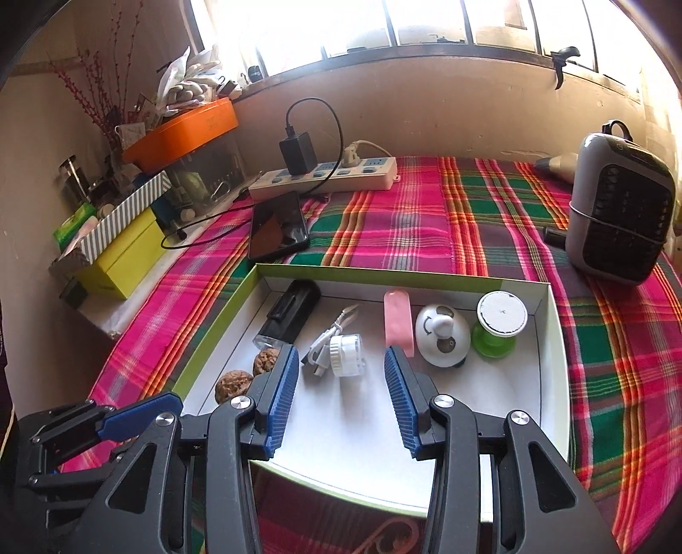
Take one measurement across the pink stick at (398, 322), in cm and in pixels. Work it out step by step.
Physical size ~ 1.8 cm
Edge pixels: (384, 324), (412, 322)
Size in the image = sqrt((412 - 384)**2 + (324 - 322)**2) = 28 px
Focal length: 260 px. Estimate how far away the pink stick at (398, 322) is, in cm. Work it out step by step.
Depth = focal length * physical size / size in the image = 260 * 1.8 / 28 = 16.7 cm
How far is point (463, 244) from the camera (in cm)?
23.8
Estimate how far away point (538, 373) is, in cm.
13.1
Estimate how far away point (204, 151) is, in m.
0.441
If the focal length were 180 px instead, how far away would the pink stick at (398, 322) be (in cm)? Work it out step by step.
Depth = focal length * physical size / size in the image = 180 * 1.8 / 28 = 11.6 cm
